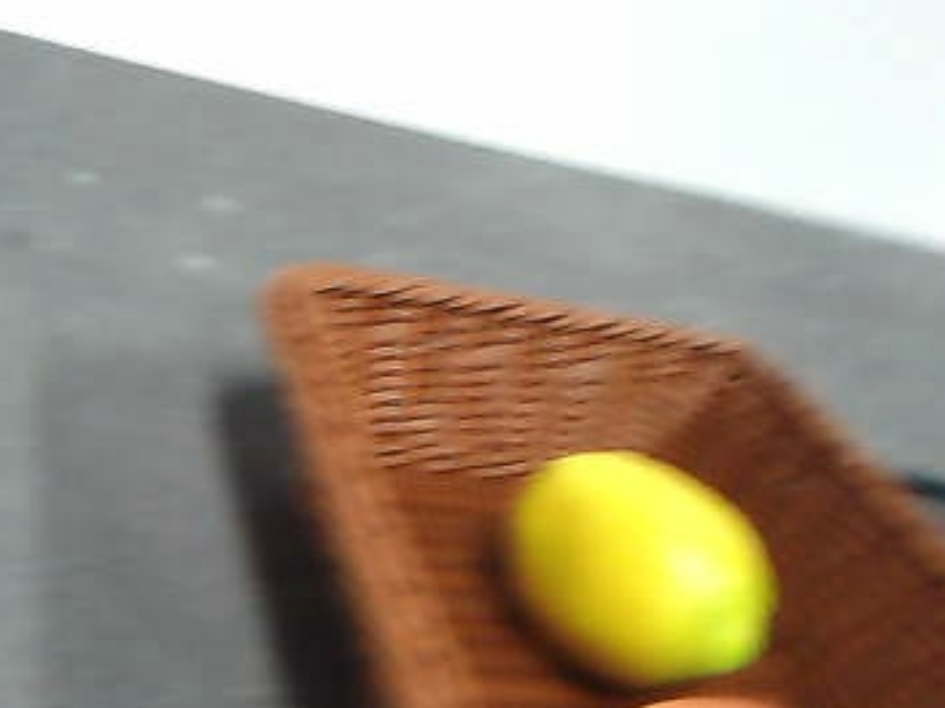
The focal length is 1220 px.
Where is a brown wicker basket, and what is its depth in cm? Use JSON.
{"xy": [434, 388], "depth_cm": 40.7}
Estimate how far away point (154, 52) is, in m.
0.72
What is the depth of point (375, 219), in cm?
62.0
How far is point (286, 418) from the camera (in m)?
0.43
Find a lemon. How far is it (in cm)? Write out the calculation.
Position in the image: (639, 566)
Opposite edges: (513, 509), (768, 636)
Size in the image = sqrt((768 - 513)**2 + (636 - 509)**2) = 285 px
Real size ~ 7.4 cm
Depth = focal length * real size / size in the image = 1220 * 7.4 / 285 = 31.7 cm
